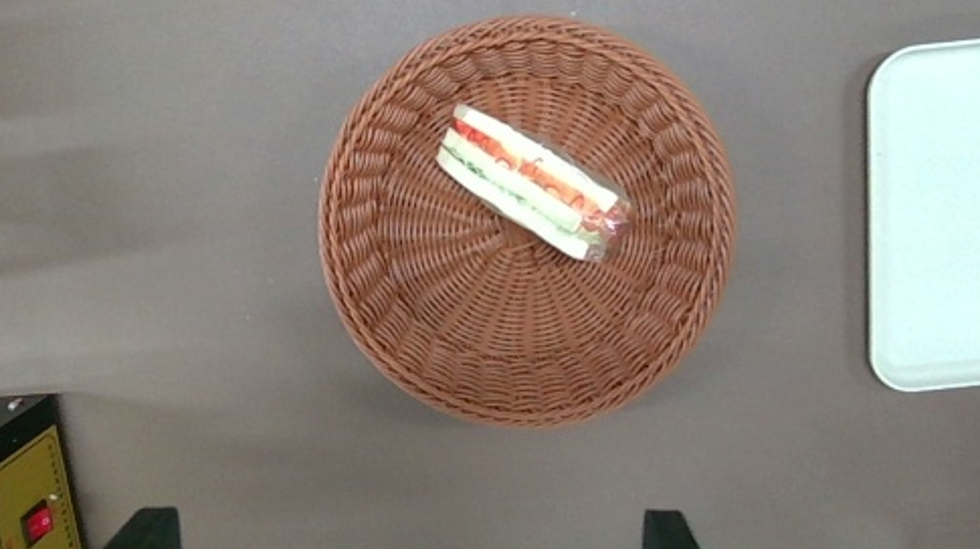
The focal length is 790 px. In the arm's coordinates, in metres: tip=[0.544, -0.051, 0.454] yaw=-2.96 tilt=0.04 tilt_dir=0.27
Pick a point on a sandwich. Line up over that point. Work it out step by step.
Sandwich: at (530, 180)
Spot straight below the gripper: (479, 241)
Gap right in the picture: about 0.036 m
Gap up in the picture: about 0.050 m
Picture right, in the arm's axes = (cos(yaw), sin(yaw)) = (cos(-2.96), sin(-2.96)) = (-0.984, -0.181)
Picture up, in the arm's axes = (-sin(yaw), cos(yaw)) = (0.181, -0.984)
Move = gap right * picture right + gap up * picture up = 0.036 * (-0.984, -0.181) + 0.050 * (0.181, -0.984) = (-0.026, -0.056) m
Goal = tip + move = (0.544, -0.051) + (-0.026, -0.056) = (0.518, -0.107) m
Length of the move = sqrt((-0.026)^2 + (-0.056)^2) = 0.062 m
Lined up already (within 0.02 m)? 0.062 >= 0.02, so no
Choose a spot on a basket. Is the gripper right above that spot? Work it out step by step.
Basket: at (431, 321)
Spot straight below the gripper: (479, 241)
Gap right in the picture: about -0.039 m
Gap up in the picture: about -0.063 m
Picture right, in the arm's axes = (cos(yaw), sin(yaw)) = (cos(-2.96), sin(-2.96)) = (-0.984, -0.181)
Picture up, in the arm's axes = (-sin(yaw), cos(yaw)) = (0.181, -0.984)
Move = gap right * picture right + gap up * picture up = -0.039 * (-0.984, -0.181) + (-0.063) * (0.181, -0.984) = (0.027, 0.069) m
Goal = tip + move = (0.544, -0.051) + (0.027, 0.069) = (0.571, 0.018) m
Length of the move = sqrt(0.027^2 + 0.069^2) = 0.074 m
Lined up (within 0.02 m)? 0.074 >= 0.02, so no
